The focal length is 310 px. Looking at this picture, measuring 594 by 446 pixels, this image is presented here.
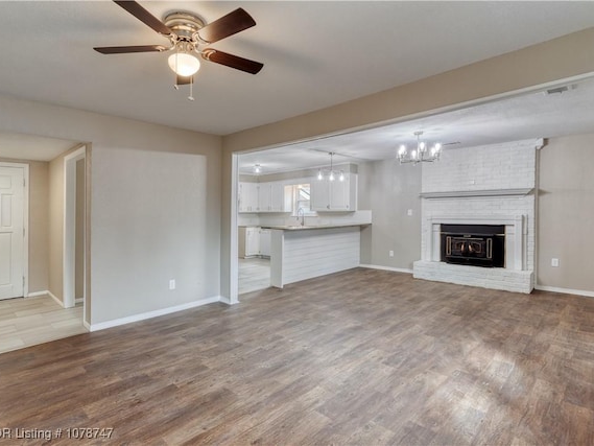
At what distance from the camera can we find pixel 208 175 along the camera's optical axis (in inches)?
179

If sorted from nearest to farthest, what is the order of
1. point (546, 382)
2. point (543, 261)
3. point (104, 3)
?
point (104, 3)
point (546, 382)
point (543, 261)

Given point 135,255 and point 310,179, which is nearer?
point 135,255

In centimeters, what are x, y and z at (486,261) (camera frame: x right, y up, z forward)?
(348, -71, 591)

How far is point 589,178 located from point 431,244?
259 cm

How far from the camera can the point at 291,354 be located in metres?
3.00

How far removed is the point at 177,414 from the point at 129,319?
2.09 meters

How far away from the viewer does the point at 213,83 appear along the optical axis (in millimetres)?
2694

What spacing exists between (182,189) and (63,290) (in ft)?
7.51

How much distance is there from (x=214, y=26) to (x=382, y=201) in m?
6.29

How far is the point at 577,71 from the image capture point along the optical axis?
201 cm

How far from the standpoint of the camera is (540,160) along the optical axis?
5.46 metres

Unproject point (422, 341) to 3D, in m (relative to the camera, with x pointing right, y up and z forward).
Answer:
(1.31, -1.24, 3.37)

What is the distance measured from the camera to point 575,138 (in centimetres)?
515

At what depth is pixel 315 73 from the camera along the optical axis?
8.35 ft

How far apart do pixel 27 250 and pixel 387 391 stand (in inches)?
220

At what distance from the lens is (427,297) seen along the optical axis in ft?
16.5

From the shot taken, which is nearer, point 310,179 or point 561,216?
point 561,216

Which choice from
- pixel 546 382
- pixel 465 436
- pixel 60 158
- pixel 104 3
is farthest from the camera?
pixel 60 158

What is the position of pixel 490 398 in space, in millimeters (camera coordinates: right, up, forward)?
(1407, -1282, 2353)

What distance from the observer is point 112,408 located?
212 cm

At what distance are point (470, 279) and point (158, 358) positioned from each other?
535 centimetres

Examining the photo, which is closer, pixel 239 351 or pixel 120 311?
pixel 239 351
